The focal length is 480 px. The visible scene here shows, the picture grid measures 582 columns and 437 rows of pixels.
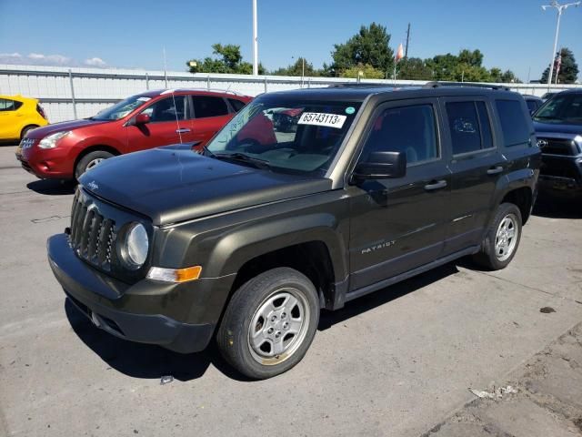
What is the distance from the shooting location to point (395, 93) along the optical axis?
3.82 meters

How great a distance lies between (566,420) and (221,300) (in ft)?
7.21

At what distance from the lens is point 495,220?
4.93m

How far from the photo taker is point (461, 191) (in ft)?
14.0

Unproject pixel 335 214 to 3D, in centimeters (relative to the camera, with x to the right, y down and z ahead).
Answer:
(30, -3, 324)

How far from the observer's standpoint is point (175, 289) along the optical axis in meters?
2.64

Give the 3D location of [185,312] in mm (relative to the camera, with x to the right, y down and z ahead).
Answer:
(-599, 532, 2709)

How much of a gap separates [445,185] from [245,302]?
2101 mm

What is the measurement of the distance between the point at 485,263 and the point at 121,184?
390 centimetres

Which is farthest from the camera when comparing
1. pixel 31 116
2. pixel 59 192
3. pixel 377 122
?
pixel 31 116

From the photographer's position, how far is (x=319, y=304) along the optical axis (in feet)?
11.5

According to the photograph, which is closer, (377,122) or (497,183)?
(377,122)

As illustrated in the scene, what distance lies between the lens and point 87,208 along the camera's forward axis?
3.19 m

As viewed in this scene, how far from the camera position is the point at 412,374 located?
331 cm

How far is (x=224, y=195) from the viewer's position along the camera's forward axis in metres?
2.92

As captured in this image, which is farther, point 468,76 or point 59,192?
point 468,76

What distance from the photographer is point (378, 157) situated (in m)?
3.24

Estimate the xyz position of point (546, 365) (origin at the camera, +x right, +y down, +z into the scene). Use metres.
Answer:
(1.85, 1.06, 3.48)

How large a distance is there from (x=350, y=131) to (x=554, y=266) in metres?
3.54

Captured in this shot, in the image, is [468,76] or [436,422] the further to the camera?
[468,76]

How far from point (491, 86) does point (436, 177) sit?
1917 mm

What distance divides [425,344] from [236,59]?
2082 inches

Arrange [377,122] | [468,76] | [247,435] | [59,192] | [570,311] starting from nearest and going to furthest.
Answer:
[247,435] < [377,122] < [570,311] < [59,192] < [468,76]
